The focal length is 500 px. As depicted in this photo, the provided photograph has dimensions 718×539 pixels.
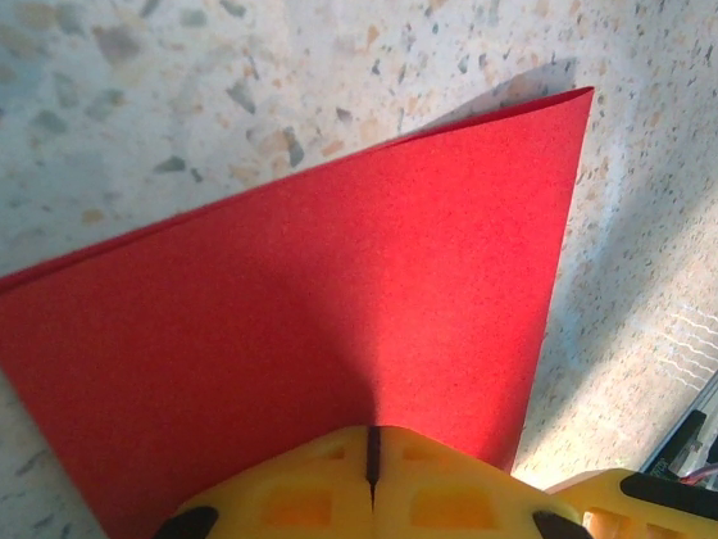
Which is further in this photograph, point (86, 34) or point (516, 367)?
point (516, 367)

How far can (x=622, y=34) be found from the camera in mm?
98

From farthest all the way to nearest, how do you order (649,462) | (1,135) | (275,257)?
(649,462) > (275,257) > (1,135)

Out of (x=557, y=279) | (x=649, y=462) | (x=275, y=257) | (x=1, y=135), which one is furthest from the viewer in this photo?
(x=649, y=462)

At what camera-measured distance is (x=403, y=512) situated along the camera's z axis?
6.2 cm

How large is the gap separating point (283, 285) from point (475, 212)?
3.7 cm

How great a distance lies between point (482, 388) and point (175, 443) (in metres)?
0.07

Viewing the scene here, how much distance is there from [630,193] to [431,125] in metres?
0.09

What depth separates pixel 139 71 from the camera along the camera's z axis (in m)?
0.04

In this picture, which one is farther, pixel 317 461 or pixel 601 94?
pixel 601 94

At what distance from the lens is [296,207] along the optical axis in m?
0.06

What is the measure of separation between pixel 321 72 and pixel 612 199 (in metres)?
0.10

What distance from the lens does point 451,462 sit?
0.242ft

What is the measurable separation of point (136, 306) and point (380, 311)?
3.7cm

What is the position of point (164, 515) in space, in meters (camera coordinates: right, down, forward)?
(-0.026, 0.033, 0.067)

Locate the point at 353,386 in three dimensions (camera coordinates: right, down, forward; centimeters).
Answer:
(-0.1, 1.9, 8.2)

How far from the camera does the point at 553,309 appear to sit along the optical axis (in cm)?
13.0

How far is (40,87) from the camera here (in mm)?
41

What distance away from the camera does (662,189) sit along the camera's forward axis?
14.9 centimetres

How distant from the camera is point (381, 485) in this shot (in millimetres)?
68

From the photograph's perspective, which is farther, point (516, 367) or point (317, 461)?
point (516, 367)

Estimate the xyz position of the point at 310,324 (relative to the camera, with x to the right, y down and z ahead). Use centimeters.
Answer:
(-0.7, 0.8, 7.0)

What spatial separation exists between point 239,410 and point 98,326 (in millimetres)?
24
